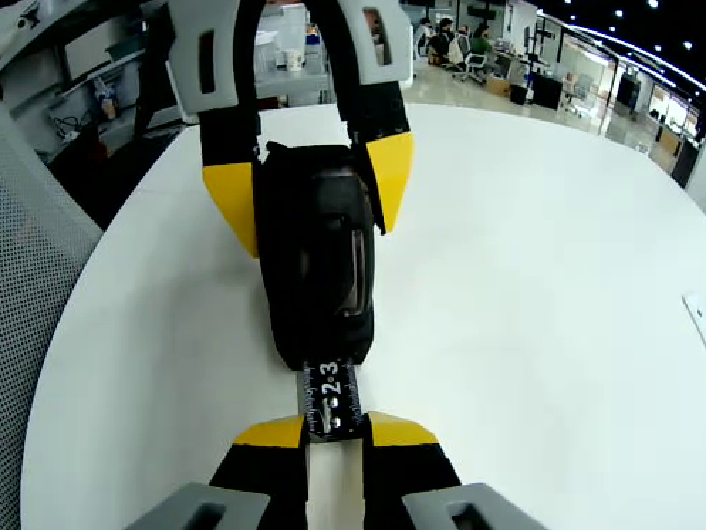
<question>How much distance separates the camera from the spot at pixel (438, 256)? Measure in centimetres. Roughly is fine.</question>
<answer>20</answer>
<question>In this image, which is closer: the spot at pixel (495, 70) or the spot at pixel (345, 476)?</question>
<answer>spot at pixel (345, 476)</answer>
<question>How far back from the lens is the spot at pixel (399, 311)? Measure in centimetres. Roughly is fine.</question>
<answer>17</answer>
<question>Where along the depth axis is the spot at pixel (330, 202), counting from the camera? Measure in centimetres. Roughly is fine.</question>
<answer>10</answer>
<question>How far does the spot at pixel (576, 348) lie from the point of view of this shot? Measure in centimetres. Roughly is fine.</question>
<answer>15</answer>
